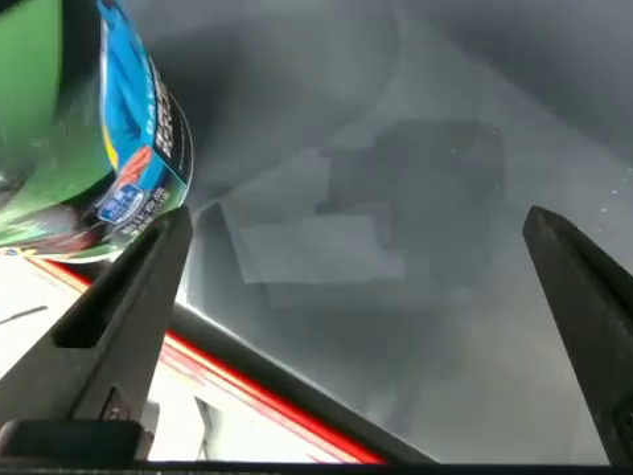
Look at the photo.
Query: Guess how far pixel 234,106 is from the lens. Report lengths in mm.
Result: 155 mm
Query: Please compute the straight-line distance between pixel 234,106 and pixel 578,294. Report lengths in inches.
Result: 4.8 in
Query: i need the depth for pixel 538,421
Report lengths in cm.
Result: 15.6 cm
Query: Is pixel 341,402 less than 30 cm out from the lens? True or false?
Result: true
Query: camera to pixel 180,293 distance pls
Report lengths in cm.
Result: 14.4 cm
